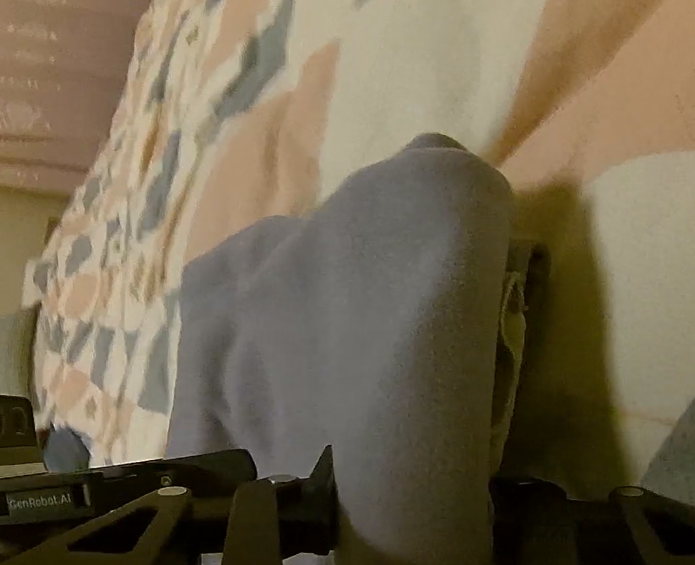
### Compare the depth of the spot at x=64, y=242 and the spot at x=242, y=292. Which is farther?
the spot at x=64, y=242

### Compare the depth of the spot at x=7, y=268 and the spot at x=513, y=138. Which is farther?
the spot at x=7, y=268

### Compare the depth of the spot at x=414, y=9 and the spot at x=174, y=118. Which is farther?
the spot at x=174, y=118

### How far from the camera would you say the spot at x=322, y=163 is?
10.0 inches

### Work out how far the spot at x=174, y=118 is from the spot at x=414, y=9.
19.3 inches

